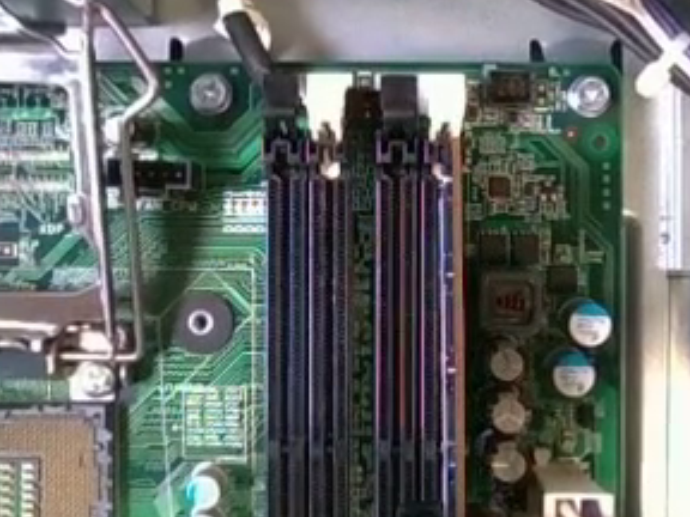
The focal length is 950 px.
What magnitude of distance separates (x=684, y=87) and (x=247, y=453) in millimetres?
105

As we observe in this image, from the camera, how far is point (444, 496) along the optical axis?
166 millimetres

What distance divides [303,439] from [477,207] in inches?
2.16

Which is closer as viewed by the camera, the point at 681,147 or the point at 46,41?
the point at 46,41

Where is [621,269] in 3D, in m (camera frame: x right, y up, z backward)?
(0.054, -0.002, -0.181)

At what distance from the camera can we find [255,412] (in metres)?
0.183

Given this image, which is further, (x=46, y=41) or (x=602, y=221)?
(x=602, y=221)

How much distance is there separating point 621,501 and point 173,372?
90 millimetres

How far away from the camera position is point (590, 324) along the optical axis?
0.173m

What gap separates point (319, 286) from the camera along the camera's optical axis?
0.575ft

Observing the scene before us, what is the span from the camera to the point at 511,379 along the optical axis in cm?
17.1

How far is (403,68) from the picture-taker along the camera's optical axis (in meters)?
0.181

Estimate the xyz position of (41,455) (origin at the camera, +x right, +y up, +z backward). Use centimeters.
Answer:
(-5.8, -3.8, -18.4)

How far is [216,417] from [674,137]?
0.106 meters

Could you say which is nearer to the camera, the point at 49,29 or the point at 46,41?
the point at 46,41

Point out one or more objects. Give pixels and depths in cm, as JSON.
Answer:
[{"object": "empty processor socket", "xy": [3, 494], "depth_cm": 18.5}]

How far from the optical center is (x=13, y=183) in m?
0.184

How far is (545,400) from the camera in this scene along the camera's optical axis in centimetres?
17.8
